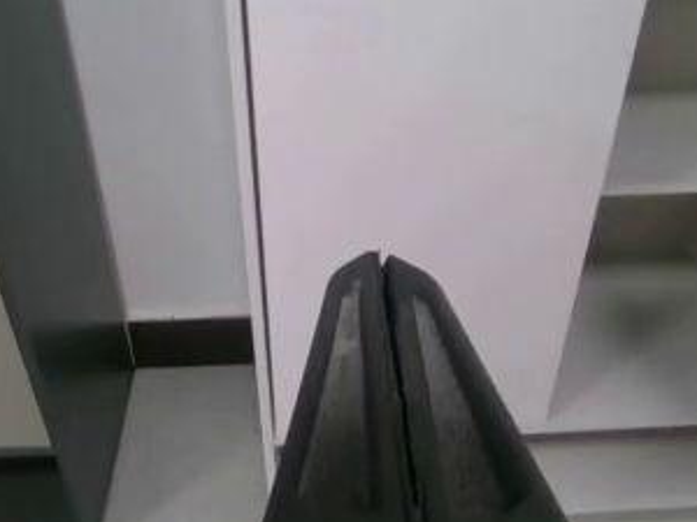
Question: Depth reading at the spot at pixel (x=424, y=221)? Answer in a sentence.
Answer: From the look of it, the spot at pixel (x=424, y=221) is 0.636 m from the camera.

Question: I'd like the distance from the camera to the spot at pixel (x=261, y=223). Answer in a sentence.
Answer: In camera coordinates, the spot at pixel (x=261, y=223) has a depth of 0.617 m.

Question: please estimate depth for the spot at pixel (x=377, y=177)
Answer in a sentence.
Answer: In this image, the depth of the spot at pixel (x=377, y=177) is roughly 0.608 m.

Question: Am I right that the spot at pixel (x=493, y=240) is closer to the camera than the spot at pixel (x=684, y=272), or not?
Answer: Yes.

Question: How far would I have to move to get from the spot at pixel (x=424, y=221) to the spot at pixel (x=598, y=87) in a straight line? Answer in a sentence.
Answer: The distance from the spot at pixel (x=424, y=221) to the spot at pixel (x=598, y=87) is 0.167 m.

